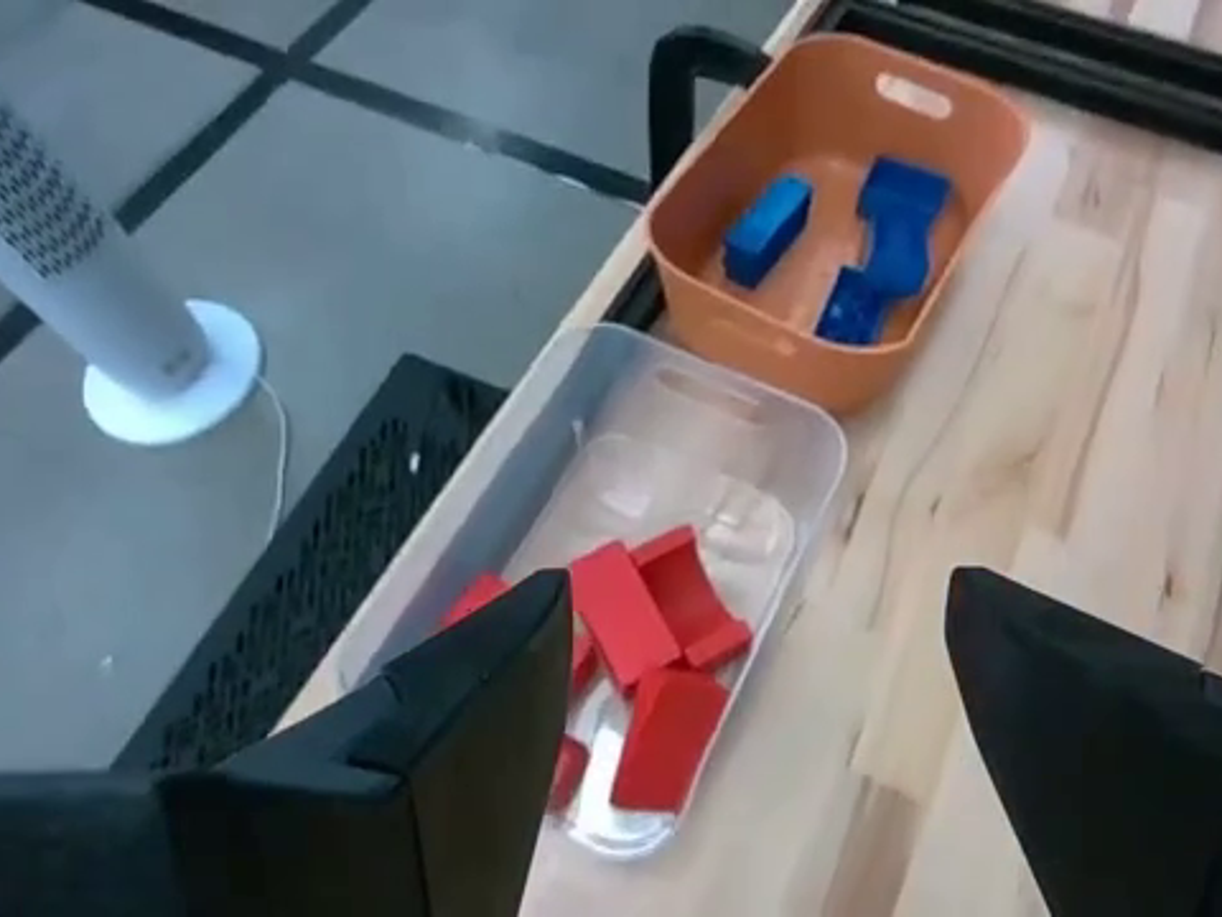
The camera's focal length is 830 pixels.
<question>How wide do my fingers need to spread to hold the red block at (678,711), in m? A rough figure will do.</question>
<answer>0.03 meters</answer>
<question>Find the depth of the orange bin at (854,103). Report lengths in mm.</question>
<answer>500 millimeters</answer>
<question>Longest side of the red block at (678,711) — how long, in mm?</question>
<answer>60 millimeters</answer>
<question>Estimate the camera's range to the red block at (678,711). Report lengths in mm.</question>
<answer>332 millimeters</answer>
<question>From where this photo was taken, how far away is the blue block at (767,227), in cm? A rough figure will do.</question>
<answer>46 centimeters</answer>
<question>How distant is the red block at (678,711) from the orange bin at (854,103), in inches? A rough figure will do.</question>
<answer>15 inches</answer>
